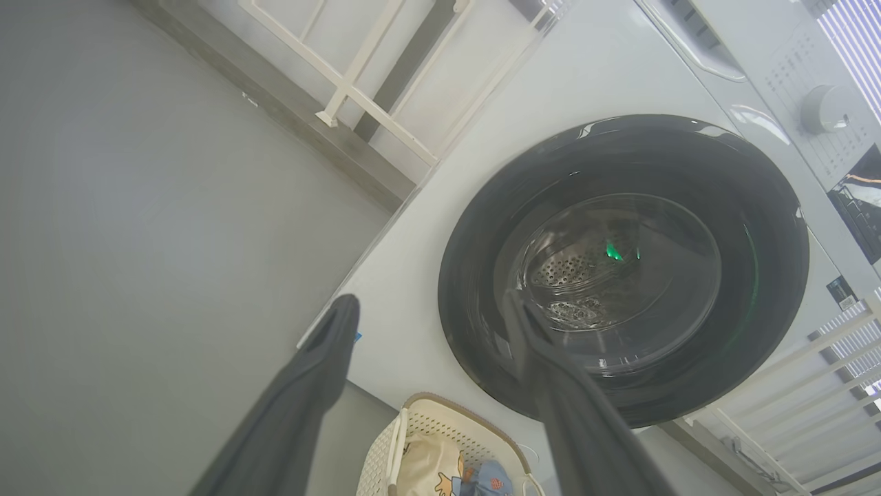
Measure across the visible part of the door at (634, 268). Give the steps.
Real size ≈ 46.3 cm
Endpoints: (445, 248), (804, 287)
Apparent size = √((804 - 445)² + (287 - 248)²) = 361 px
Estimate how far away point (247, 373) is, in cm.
54.5
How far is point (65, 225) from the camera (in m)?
0.507
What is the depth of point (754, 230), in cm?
40.3
